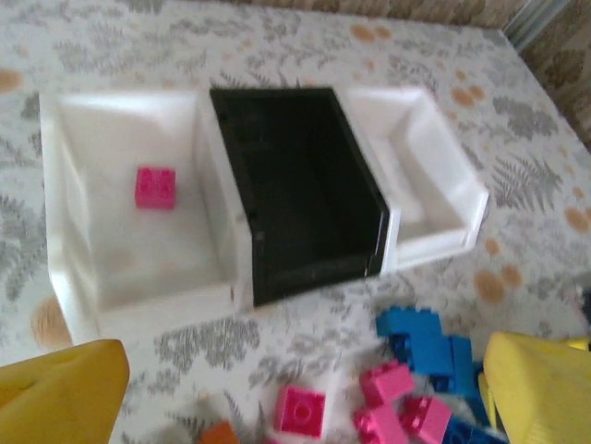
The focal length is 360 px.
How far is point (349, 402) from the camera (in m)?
0.30
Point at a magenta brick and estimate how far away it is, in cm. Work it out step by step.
Location: (154, 182)
Edge pixels: (155, 167), (155, 208)
Apparent span = 208 − 167 = 41 px
Real span ≈ 3.5 cm
Distance = focal length × real span ÷ apparent span = 360 × 3.5 ÷ 41 = 30.7 cm
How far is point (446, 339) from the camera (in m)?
0.32
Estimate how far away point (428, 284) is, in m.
0.38
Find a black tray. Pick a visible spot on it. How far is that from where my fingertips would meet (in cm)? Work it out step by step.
Where the fingertips would meet: pixel (305, 354), depth ≈ 9.4 cm
Black tray: pixel (317, 208), depth ≈ 37.0 cm
Forward = object depth − fingertip depth = 37.0 − 9.4 = 27.6 cm
Right of the fingertips ≈ 1.7 cm
Down from the fingertips ≈ -4.9 cm
Total distance = √(forward² + right² + down²) = √(27.6² + 1.7² + (-4.9)²) = 28.1 cm
